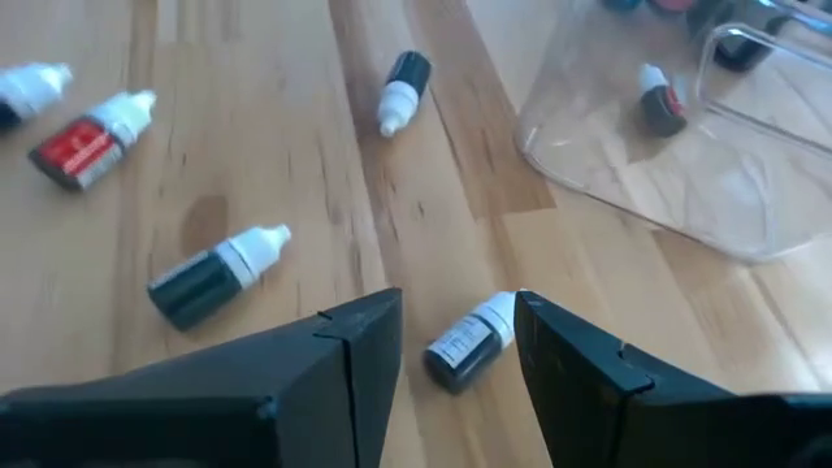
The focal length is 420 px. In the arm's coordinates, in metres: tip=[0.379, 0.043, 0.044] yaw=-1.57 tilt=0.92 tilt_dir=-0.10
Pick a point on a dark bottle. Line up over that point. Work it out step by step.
Dark bottle: at (460, 355)
Where the gripper would land: (441, 349)
Gap right in the image: about 0.006 m
Gap up in the image: about -0.002 m
Image right, in the arm's axes = (cos(yaw), sin(yaw)) = (cos(-1.57), sin(-1.57)) = (0.001, -1.000)
Image up, in the arm's axes = (-sin(yaw), cos(yaw)) = (1.000, 0.001)
Move = gap right * image right + gap up * image up = 0.006 * (0.001, -1.000) + (-0.002) * (1.000, 0.001) = (-0.002, -0.006) m
New position = tip + move = (0.379, 0.043) + (-0.002, -0.006) = (0.377, 0.037) m
Length of the move = sqrt((-0.002)^2 + (-0.006)^2) = 0.006 m
Already lined up (within 0.02 m)? 0.006 < 0.02, so yes
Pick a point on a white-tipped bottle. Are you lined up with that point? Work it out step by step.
White-tipped bottle: at (33, 83)
Where the gripper would land: (441, 349)
Gap right in the image: about -0.163 m
Gap up in the image: about 0.096 m
Image right, in the arm's axes = (cos(yaw), sin(yaw)) = (cos(-1.57), sin(-1.57)) = (0.001, -1.000)
Image up, in the arm's axes = (-sin(yaw), cos(yaw)) = (1.000, 0.001)
Move = gap right * image right + gap up * image up = -0.163 * (0.001, -1.000) + 0.096 * (1.000, 0.001) = (0.096, 0.163) m
New position = tip + move = (0.379, 0.043) + (0.096, 0.163) = (0.475, 0.206) m
Length of the move = sqrt(0.096^2 + 0.163^2) = 0.189 m
Lined up (within 0.02 m)? 0.189 >= 0.02, so no
